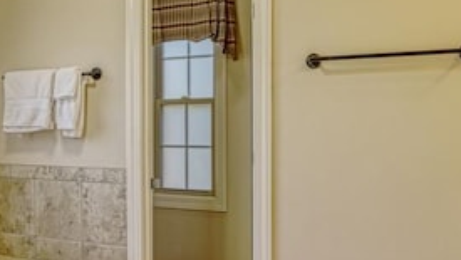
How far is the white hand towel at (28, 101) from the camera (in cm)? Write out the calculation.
Edges: (28, 69), (28, 133)
True span ≈ 35.0 cm
Span in pixels = 133 − 69 = 64 px
Focal length ≈ 500 px
Depth = focal length × true span / span in pixels = 500 × 35.0 / 64 = 273.4 cm
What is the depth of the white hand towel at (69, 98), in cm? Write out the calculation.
Edges: (70, 66), (68, 137)
True span ≈ 37.8 cm
Span in pixels = √((70 − 68)² + (137 − 66)²) = 71 px
Depth = focal length × true span / span in pixels = 500 × 37.8 / 71 = 266.2 cm
